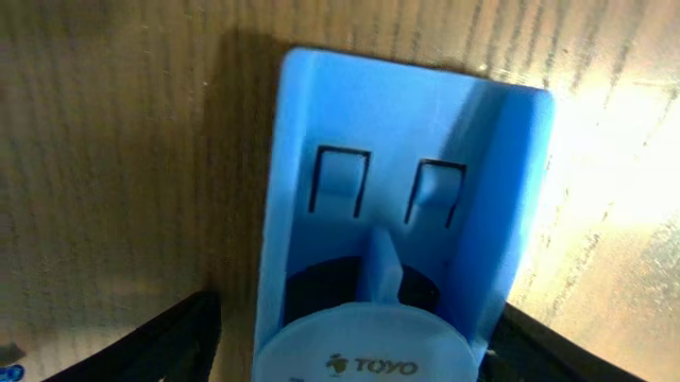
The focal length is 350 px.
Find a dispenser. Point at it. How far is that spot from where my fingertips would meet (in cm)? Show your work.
Where the fingertips would meet: at (336, 316), depth ≈ 9.5 cm
Dispenser: at (404, 202), depth ≈ 7.8 cm
Ahead = object depth − fingertip depth = 7.8 − 9.5 = -1.7 cm
Right of the fingertips ≈ 1.5 cm
Down from the fingertips ≈ -3.2 cm
Total distance = √(ahead² + right² + down²) = √((-1.7)² + 1.5² + (-3.2)²) = 3.9 cm
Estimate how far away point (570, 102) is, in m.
0.081
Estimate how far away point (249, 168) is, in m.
0.082
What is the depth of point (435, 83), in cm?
6.9
